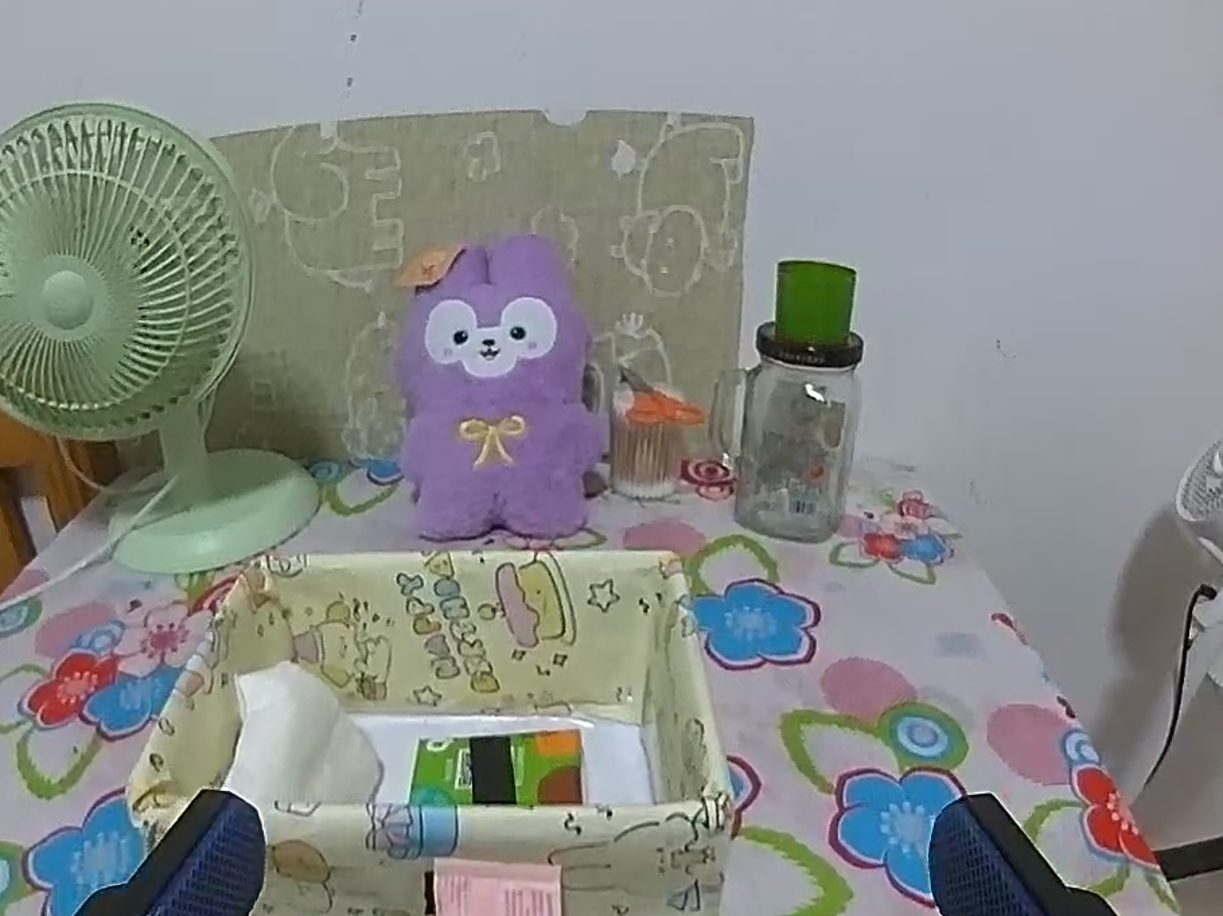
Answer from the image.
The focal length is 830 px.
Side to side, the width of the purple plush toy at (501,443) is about 4.8 inches.
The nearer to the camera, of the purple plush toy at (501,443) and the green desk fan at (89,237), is the green desk fan.
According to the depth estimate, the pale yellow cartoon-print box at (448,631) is 14.6 inches from the camera.
